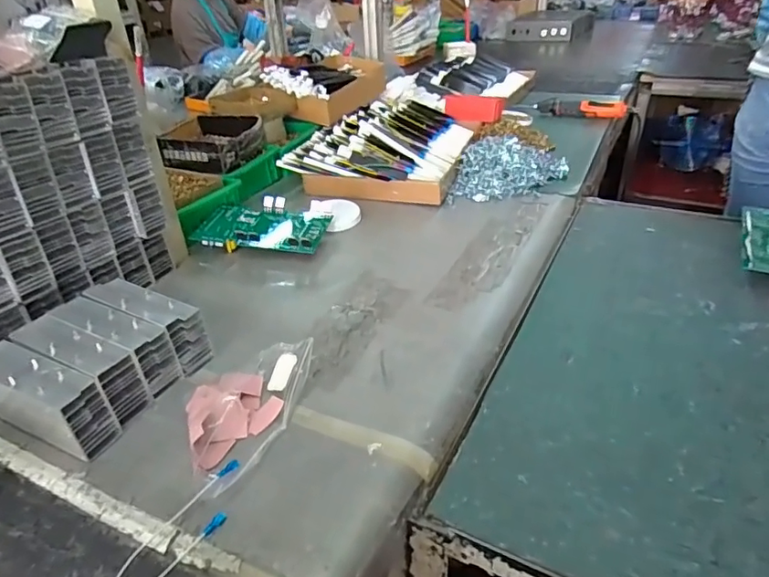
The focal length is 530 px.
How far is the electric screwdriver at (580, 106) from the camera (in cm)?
159.7
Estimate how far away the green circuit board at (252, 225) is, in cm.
96.0
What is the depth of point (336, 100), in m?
1.383
